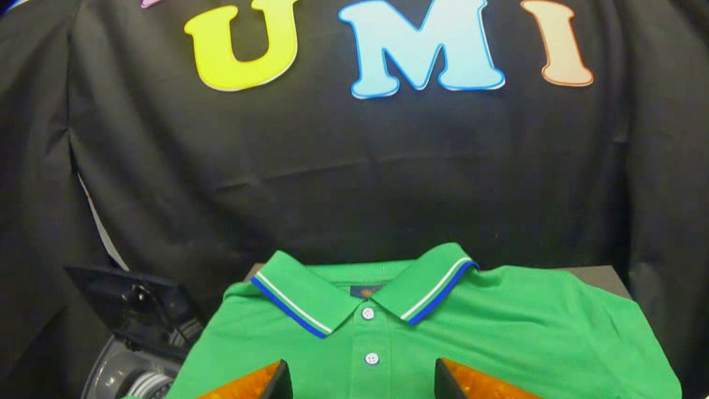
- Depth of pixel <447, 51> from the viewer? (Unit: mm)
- roughly 607 millimetres
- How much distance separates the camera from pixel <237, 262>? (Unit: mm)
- roughly 864 millimetres
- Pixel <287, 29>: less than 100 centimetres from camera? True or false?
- true
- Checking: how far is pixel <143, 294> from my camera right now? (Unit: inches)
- roughly 12.8 inches
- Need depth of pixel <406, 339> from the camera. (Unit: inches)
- roughly 7.5 inches
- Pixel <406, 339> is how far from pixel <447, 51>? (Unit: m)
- roughly 0.677 metres
